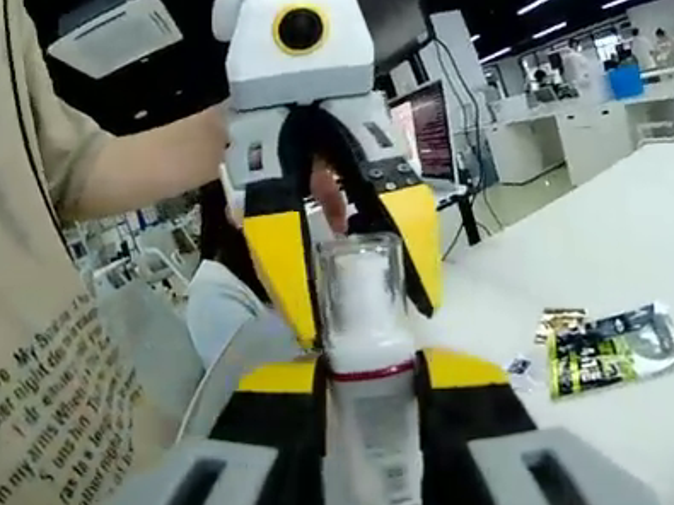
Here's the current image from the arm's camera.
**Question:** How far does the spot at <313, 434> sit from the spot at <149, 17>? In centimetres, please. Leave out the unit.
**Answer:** 284.7

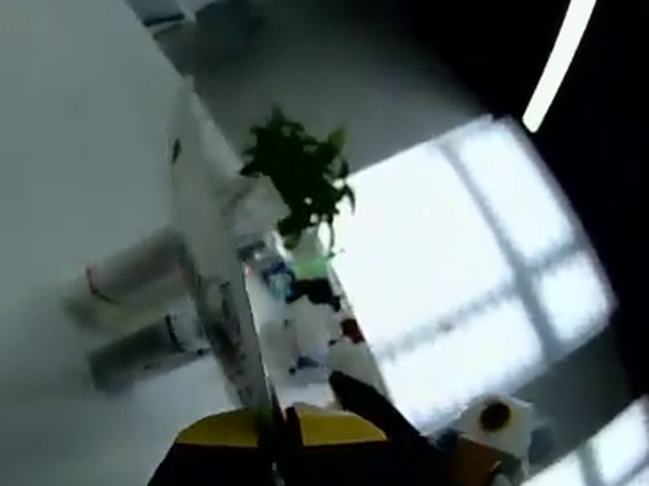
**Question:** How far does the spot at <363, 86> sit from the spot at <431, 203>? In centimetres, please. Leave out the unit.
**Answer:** 102.4

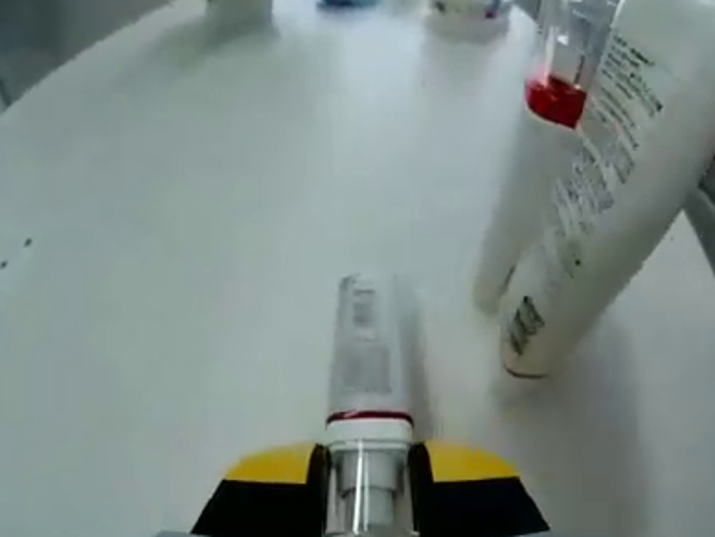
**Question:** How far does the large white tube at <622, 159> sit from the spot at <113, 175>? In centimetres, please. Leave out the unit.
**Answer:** 39.1

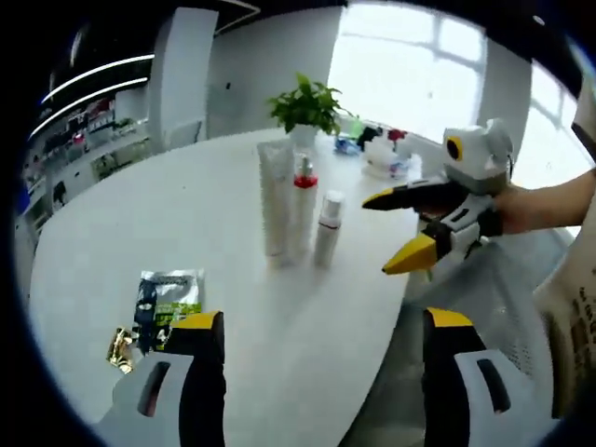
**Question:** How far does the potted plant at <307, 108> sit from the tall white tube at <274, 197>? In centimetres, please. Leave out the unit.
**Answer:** 73.6

